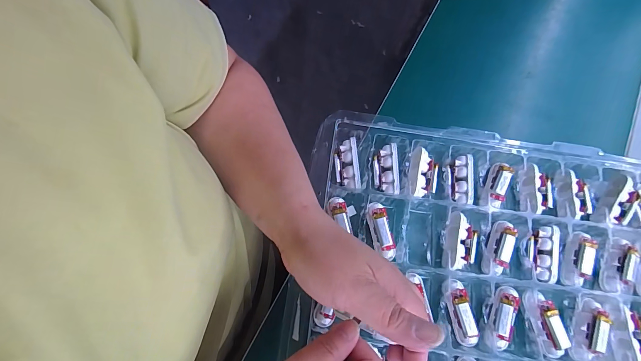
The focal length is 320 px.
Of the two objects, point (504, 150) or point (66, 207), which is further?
point (504, 150)

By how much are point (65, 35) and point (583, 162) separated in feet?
1.532

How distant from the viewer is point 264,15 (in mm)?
1280

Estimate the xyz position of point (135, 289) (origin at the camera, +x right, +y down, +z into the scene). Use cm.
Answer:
(-11.0, 6.5, 18.9)

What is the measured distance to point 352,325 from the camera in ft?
0.770

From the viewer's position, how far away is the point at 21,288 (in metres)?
0.145

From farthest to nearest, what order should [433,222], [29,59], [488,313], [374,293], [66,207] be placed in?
[433,222]
[488,313]
[374,293]
[66,207]
[29,59]

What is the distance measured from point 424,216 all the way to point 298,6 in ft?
3.992

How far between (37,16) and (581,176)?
1.589 ft

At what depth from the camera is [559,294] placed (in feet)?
1.118

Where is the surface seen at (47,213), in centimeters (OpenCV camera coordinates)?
(-12.9, 1.6, 15.0)

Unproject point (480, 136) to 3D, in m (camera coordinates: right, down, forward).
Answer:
(0.182, -0.050, 0.361)

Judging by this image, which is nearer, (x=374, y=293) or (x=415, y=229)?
(x=374, y=293)

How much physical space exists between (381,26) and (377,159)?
1.101m

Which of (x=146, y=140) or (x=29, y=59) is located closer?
(x=29, y=59)

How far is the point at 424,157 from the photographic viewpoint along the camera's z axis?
0.368 m

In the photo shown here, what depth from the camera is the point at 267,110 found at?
0.293m

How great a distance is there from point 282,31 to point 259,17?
4.32 inches

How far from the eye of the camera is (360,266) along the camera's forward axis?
0.674 feet

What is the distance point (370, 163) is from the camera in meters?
0.360

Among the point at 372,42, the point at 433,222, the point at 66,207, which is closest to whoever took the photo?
the point at 66,207

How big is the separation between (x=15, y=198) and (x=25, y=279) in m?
0.038

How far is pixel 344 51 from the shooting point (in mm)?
1241
